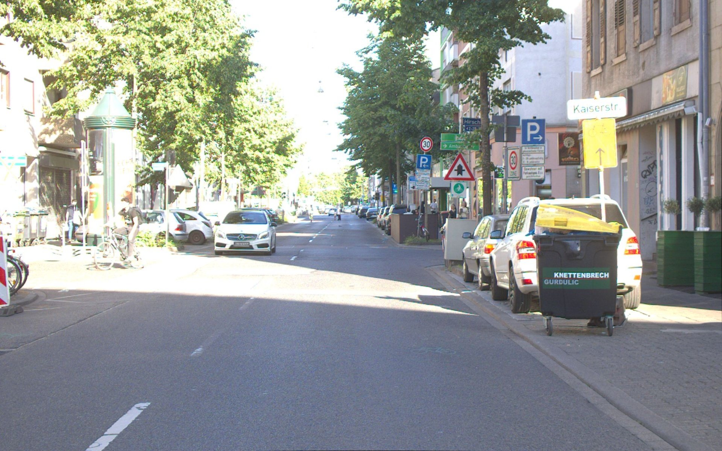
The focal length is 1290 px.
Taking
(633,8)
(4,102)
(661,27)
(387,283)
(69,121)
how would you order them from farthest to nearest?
(69,121)
(4,102)
(633,8)
(661,27)
(387,283)

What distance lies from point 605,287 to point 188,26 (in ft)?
104

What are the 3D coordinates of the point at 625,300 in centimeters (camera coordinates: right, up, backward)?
(340, -100, -1642)

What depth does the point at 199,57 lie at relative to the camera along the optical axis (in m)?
43.8

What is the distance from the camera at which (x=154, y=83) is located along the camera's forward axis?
45.1 meters

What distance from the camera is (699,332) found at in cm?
1549

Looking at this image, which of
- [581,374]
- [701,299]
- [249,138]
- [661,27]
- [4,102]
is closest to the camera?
[581,374]

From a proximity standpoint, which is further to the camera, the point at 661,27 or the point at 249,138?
the point at 249,138

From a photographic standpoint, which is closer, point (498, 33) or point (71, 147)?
point (498, 33)

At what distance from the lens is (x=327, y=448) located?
8.30 m

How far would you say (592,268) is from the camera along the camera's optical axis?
15266 mm

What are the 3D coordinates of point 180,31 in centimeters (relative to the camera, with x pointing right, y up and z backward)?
(-627, 664, -4534)

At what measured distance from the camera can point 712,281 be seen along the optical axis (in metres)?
21.2

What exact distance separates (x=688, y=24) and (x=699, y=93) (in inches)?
79.7

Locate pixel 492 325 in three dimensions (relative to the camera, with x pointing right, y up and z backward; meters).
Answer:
(1.83, -1.42, -17.59)

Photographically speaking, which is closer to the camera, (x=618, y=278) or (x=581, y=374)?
(x=581, y=374)

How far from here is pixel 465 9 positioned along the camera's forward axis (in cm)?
2880

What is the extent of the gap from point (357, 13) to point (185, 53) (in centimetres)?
1641

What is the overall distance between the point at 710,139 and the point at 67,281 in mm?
13401

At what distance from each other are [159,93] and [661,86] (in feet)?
75.8

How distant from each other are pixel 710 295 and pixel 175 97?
1027 inches

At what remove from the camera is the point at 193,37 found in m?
44.9

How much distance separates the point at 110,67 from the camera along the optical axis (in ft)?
153
